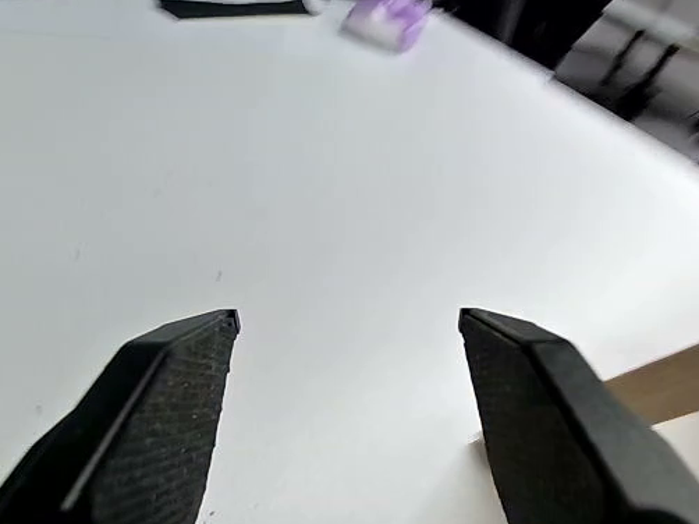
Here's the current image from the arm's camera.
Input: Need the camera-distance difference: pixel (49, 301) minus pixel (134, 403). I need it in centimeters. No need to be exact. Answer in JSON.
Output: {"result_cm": 14}
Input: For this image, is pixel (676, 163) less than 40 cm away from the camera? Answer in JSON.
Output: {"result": false}
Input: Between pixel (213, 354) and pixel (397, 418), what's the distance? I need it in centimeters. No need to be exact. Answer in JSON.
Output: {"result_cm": 14}
